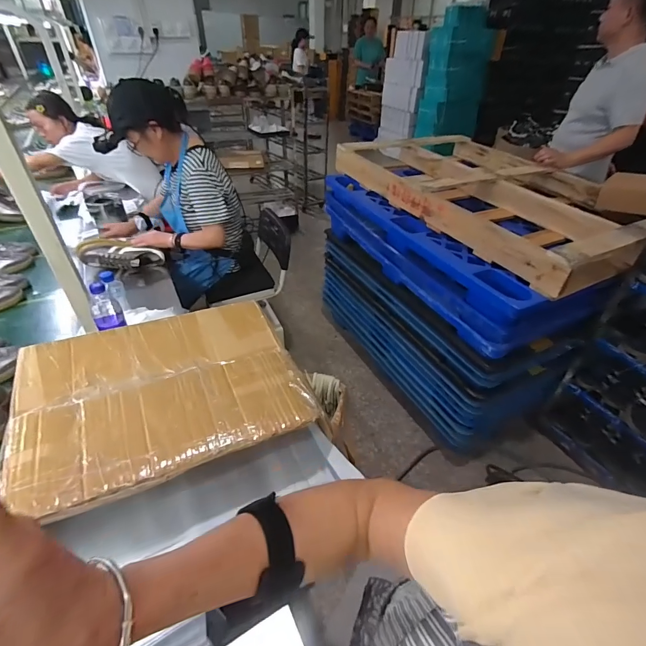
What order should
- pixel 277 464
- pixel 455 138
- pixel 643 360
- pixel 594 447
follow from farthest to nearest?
pixel 455 138 → pixel 594 447 → pixel 643 360 → pixel 277 464

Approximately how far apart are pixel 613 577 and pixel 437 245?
4.213 ft

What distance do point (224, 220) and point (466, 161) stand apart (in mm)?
1543

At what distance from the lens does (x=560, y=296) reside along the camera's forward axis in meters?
1.02

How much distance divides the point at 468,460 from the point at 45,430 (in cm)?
147.0

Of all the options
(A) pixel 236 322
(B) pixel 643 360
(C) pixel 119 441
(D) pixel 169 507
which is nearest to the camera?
(C) pixel 119 441

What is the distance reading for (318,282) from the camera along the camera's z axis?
2.65 meters

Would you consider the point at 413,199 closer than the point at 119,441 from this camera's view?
No

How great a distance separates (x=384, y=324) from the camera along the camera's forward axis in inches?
64.95

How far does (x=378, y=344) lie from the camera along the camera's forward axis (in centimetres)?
172.6

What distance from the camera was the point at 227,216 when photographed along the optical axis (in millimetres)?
1283

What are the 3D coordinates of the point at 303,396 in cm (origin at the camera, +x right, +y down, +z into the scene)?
(-2.9, 11.1, 54.3)

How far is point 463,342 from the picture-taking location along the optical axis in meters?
1.22

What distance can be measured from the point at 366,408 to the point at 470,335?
2.278ft

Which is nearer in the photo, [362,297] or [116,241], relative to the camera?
[116,241]

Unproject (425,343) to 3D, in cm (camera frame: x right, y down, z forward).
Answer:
(41.5, 8.3, 142.4)

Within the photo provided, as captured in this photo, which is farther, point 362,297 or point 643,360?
point 362,297

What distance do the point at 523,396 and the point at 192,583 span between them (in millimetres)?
1571

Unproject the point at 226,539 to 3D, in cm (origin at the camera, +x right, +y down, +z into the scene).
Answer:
(-6.6, 15.0, 24.9)

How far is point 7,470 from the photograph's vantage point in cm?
42.3

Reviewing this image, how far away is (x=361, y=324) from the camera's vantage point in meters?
1.82

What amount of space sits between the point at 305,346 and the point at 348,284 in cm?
42.0

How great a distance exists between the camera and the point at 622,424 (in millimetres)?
1264
